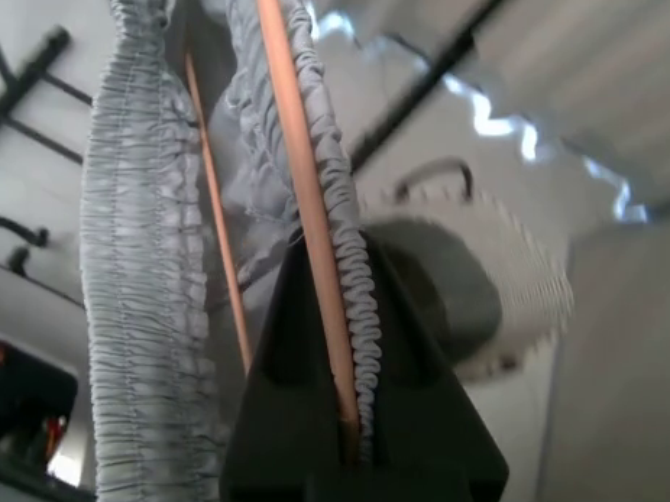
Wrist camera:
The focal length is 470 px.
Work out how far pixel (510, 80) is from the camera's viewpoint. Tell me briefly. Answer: Its depth is about 145.5 centimetres.
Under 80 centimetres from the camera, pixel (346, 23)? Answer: No.
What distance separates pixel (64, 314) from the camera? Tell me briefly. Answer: Pixel (64, 314) sits about 72.8 centimetres away.
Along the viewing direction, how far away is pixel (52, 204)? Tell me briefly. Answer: About 99.1 centimetres.
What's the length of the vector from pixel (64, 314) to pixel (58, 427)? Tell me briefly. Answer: Around 20.8 centimetres, point to point.
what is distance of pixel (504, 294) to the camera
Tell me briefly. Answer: Pixel (504, 294) sits about 98.3 centimetres away.
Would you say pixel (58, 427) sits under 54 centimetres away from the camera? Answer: No.
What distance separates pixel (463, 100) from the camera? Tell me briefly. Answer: It's 152.7 centimetres away.
